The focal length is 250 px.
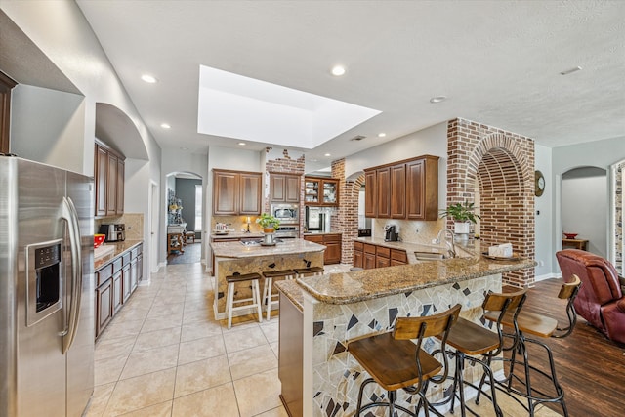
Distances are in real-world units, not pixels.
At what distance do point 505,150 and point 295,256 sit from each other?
164 inches

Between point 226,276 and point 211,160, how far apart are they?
3.37 m

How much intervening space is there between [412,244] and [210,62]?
13.9 ft

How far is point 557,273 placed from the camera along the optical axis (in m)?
5.55

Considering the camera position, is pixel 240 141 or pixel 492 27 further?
pixel 240 141

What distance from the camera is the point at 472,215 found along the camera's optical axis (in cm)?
356

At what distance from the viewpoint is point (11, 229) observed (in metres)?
1.11

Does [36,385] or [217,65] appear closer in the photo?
[36,385]

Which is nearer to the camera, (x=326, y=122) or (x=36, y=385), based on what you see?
(x=36, y=385)

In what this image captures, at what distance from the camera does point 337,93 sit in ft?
10.3

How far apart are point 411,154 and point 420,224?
1301 mm

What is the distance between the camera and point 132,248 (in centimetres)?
396

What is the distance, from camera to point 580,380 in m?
2.22

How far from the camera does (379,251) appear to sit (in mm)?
4836

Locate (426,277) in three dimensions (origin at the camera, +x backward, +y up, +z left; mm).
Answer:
(-1611, -442, -726)

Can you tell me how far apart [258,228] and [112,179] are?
3060 mm

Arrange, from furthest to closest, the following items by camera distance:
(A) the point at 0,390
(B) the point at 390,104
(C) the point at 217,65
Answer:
(B) the point at 390,104 → (C) the point at 217,65 → (A) the point at 0,390

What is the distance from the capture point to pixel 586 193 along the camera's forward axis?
5.88m

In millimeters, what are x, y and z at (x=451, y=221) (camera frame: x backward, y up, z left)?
(-3908, -196, -2154)

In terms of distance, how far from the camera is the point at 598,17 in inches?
73.1

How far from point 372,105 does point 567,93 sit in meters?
2.30

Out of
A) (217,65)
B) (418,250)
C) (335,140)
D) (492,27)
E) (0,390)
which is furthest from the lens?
(335,140)

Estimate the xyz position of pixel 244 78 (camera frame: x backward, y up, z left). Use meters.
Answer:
(-4.40, 2.26, 1.18)
